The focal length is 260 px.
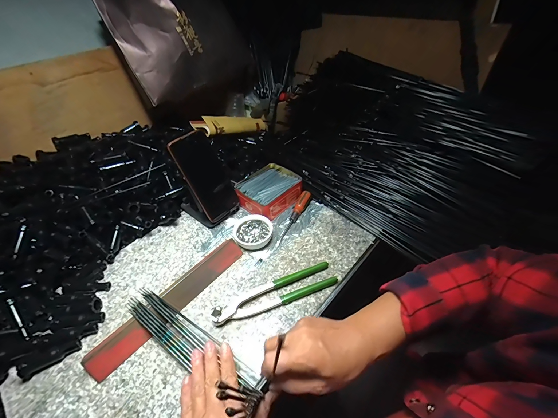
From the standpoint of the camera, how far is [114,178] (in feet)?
1.782

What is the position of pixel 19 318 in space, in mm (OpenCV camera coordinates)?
(-377, 159, 380)

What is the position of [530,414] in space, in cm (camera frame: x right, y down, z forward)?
(18.2, 14.9, 19.0)

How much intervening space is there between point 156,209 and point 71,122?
267 mm

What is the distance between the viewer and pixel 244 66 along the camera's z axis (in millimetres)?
739

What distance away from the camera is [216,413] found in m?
0.286

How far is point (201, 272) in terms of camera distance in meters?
0.440

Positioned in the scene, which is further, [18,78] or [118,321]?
[18,78]

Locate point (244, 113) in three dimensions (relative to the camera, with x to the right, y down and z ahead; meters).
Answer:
(-0.108, -0.299, 0.817)

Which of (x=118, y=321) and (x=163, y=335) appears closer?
(x=163, y=335)

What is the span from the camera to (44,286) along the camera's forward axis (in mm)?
420

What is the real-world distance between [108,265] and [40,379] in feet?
0.586

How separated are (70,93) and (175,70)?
21.9 cm

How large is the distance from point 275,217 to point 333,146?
225mm

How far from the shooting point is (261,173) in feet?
1.956

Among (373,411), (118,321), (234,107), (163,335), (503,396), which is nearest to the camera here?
(503,396)

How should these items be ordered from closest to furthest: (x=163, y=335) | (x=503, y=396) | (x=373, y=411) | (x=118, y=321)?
(x=503, y=396)
(x=163, y=335)
(x=118, y=321)
(x=373, y=411)

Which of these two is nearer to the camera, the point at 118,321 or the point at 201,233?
the point at 118,321

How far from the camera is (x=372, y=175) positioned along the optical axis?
1.849 ft

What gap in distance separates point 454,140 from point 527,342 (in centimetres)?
37.8

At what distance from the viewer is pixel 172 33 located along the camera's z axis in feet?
1.816

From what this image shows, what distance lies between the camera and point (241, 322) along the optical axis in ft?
1.269

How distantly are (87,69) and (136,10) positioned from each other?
0.528ft
